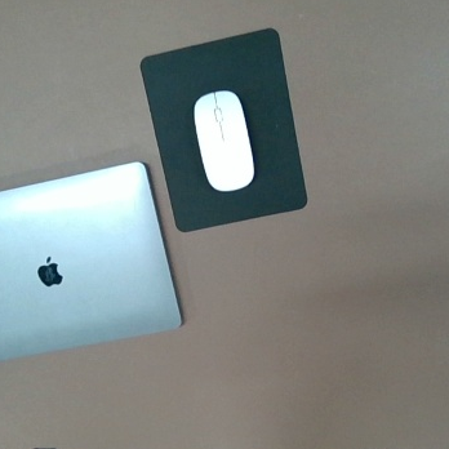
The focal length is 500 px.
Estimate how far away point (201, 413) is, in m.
0.68
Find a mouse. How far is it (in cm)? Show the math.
Pixel: (225, 146)
Edge pixels: (214, 91), (233, 190)
Apparent size = sqrt((233 - 214)**2 + (190 - 91)**2) = 101 px
Physical size ~ 11.3 cm
Distance = focal length * physical size / apparent size = 500 * 11.3 / 101 = 55.9 cm
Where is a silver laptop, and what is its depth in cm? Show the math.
Pixel: (49, 266)
Edge pixels: (29, 186), (64, 348)
Apparent size = sqrt((64 - 29)**2 + (348 - 186)**2) = 166 px
Physical size ~ 20.9 cm
Distance = focal length * physical size / apparent size = 500 * 20.9 / 166 = 63.0 cm
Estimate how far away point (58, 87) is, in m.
0.59
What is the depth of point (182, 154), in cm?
60.1
